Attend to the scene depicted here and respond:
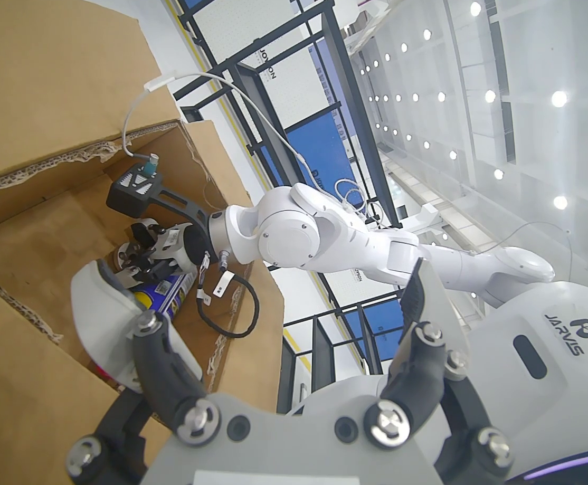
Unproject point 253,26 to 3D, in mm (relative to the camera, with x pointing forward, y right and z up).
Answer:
(2464, -404, 2137)

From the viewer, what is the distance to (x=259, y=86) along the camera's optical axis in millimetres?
1080

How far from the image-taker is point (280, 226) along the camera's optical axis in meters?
0.285

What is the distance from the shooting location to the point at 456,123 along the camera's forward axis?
15.806 feet

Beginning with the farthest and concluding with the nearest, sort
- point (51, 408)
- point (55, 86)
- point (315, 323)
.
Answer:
1. point (315, 323)
2. point (55, 86)
3. point (51, 408)

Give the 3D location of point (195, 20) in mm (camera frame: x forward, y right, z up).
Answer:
(2475, -996, 2240)

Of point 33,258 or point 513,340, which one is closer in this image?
point 33,258

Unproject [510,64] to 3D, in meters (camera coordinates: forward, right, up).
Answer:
(3.593, 3.274, 2.702)

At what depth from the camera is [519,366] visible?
0.336m

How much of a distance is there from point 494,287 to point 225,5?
10.658 feet

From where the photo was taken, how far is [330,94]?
2668 mm

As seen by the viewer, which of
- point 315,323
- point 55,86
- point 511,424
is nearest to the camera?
point 55,86

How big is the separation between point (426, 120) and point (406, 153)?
34.27 inches

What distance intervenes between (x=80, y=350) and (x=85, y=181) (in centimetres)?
22.1

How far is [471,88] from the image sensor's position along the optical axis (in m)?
4.195

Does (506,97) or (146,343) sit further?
(506,97)

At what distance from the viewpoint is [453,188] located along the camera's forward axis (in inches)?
216.87

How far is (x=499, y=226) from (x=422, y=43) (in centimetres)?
371.7

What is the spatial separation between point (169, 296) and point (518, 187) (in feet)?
19.231

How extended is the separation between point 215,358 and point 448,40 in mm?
5875

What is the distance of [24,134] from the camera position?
14.1 cm

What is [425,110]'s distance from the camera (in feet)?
17.639

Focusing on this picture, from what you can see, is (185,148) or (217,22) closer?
(185,148)
